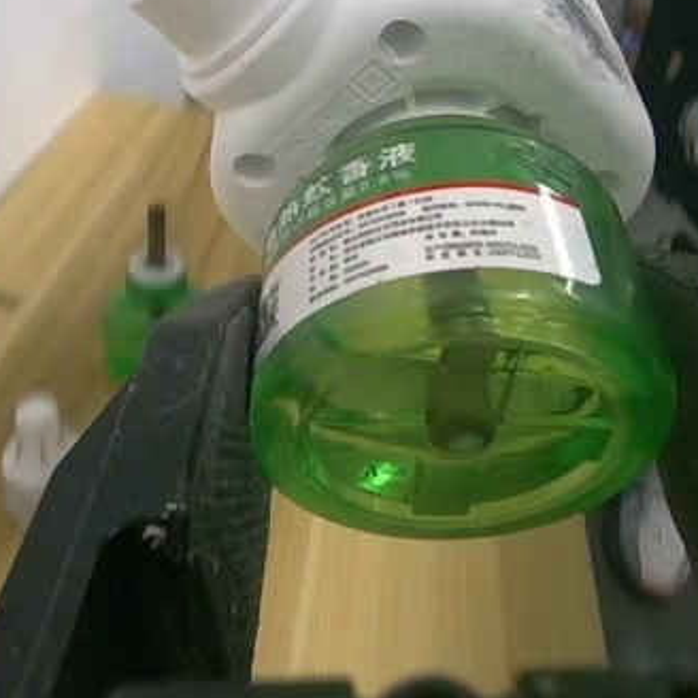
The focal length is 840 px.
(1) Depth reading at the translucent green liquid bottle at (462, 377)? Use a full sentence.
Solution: The translucent green liquid bottle at (462, 377) lies at roughly 7.7 cm from the camera.
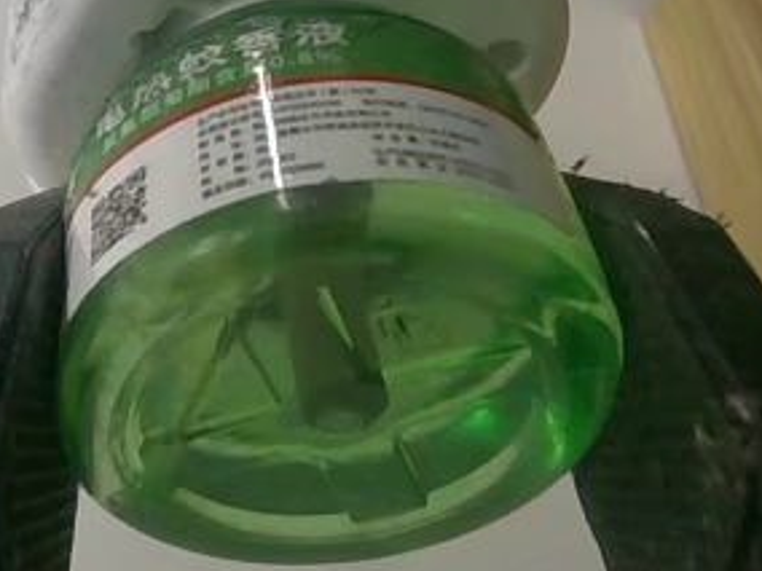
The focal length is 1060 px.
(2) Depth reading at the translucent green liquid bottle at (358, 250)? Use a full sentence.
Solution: The translucent green liquid bottle at (358, 250) lies at roughly 7.2 cm from the camera.
